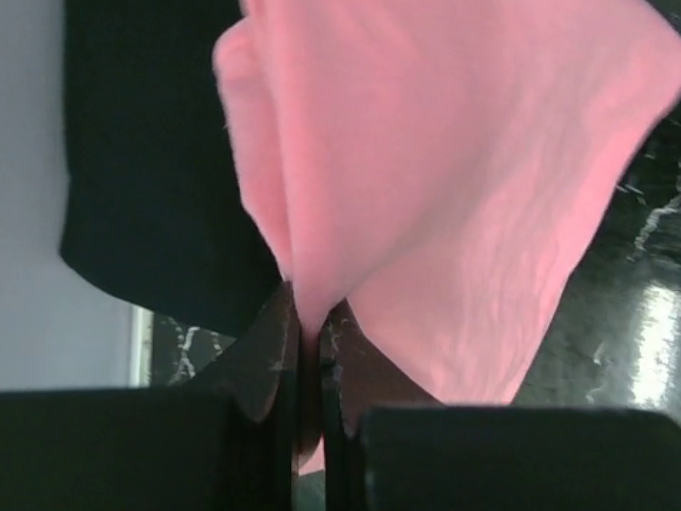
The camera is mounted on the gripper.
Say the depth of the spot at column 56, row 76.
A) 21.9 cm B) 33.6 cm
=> B)
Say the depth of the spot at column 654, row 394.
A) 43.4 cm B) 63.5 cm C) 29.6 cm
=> C)
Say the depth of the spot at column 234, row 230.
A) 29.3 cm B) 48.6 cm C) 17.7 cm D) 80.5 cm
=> A)
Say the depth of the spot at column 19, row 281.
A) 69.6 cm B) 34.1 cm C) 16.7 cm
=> B)
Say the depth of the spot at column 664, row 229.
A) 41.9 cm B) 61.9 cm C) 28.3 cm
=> C)
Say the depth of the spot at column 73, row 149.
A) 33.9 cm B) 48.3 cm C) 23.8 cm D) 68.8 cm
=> A)
